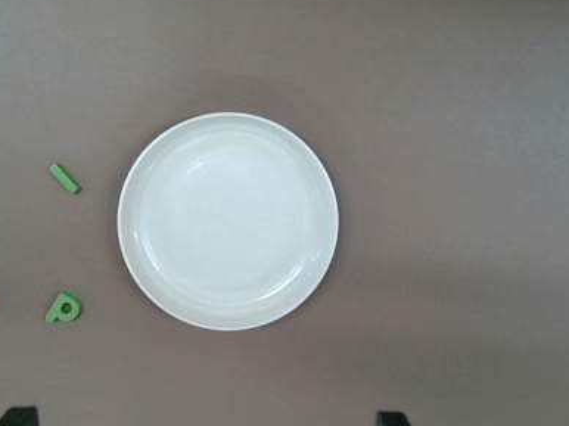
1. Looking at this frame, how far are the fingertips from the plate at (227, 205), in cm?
Estimated at 37.5 cm.
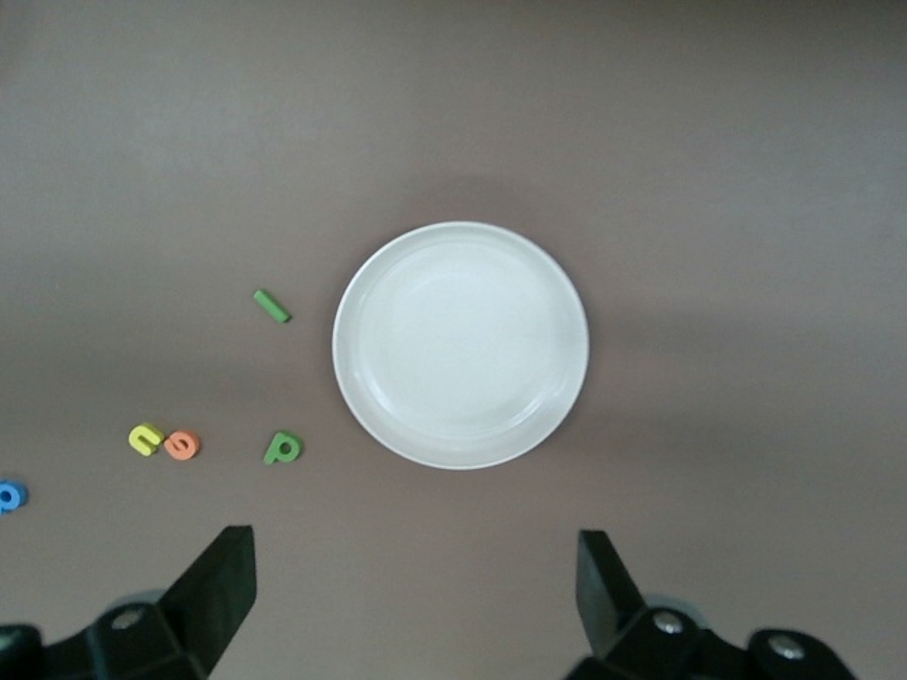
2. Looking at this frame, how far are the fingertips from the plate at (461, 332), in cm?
Estimated at 29.0 cm.
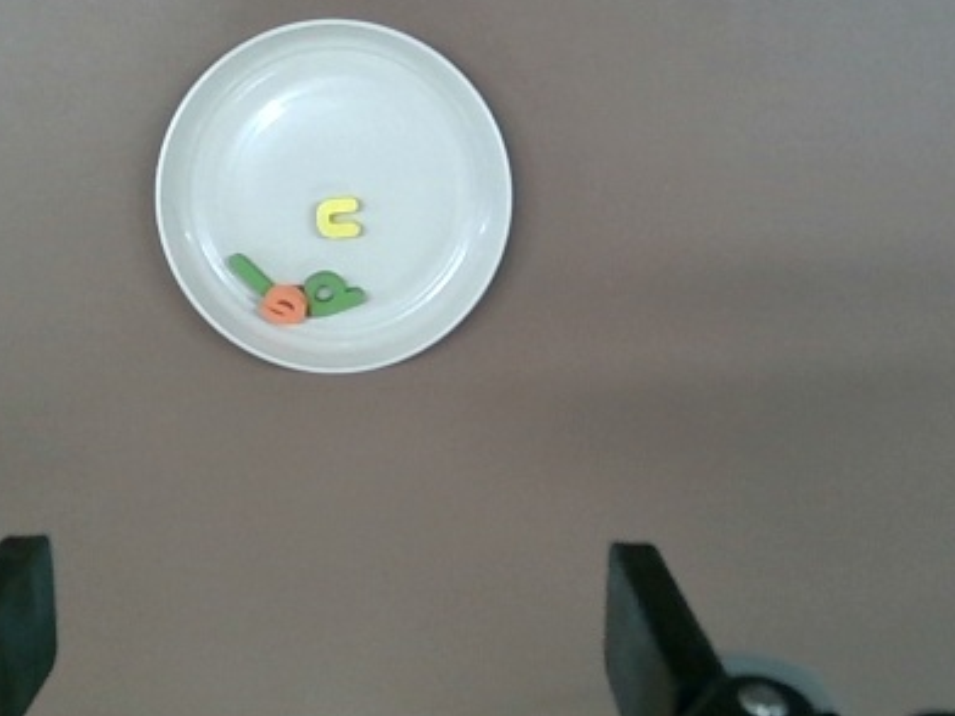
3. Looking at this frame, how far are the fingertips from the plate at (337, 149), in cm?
Estimated at 39.3 cm.
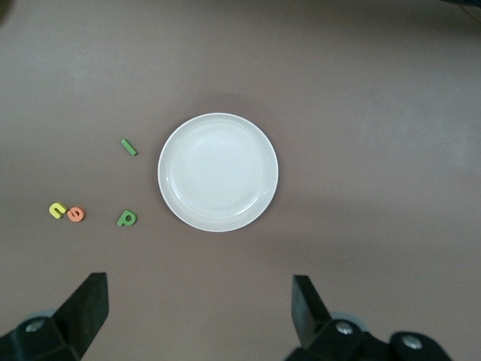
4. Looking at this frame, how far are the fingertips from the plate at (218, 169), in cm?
Estimated at 37.8 cm.
